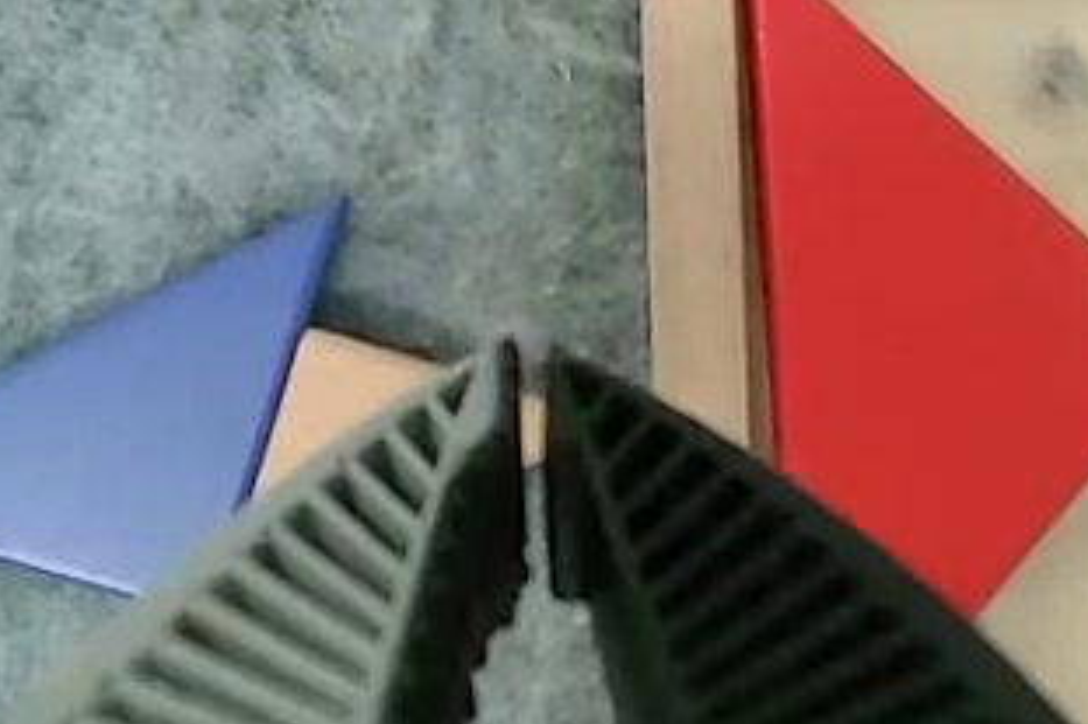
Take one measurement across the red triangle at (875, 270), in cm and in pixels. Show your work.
True size ≈ 3.2 cm
Opposite edges: (770, 385), (987, 148)
Apparent size = sqrt((987 - 770)^2 + (385 - 148)^2) = 321 px
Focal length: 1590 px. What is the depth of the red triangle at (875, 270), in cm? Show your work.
Depth = focal length * true size / apparent size = 1590 * 3.2 / 321 = 15.9 cm
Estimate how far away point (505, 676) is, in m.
0.163
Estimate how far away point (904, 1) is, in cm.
16.4
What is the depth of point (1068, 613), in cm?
16.6
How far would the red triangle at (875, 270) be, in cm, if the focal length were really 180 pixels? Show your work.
Depth = focal length * true size / apparent size = 180 * 3.2 / 321 = 1.8 cm
